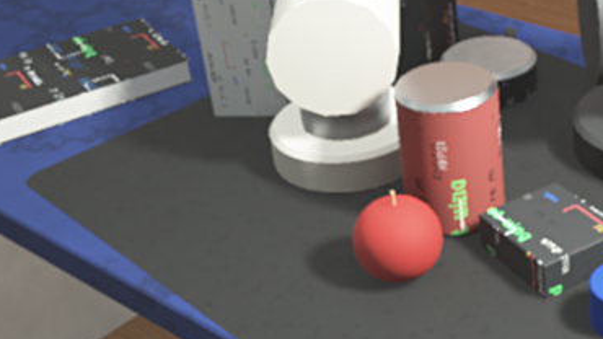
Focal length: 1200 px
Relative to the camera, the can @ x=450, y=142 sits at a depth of 82.6cm.
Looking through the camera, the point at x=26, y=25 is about 132.4cm away.
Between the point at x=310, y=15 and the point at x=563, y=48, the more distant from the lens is the point at x=563, y=48.
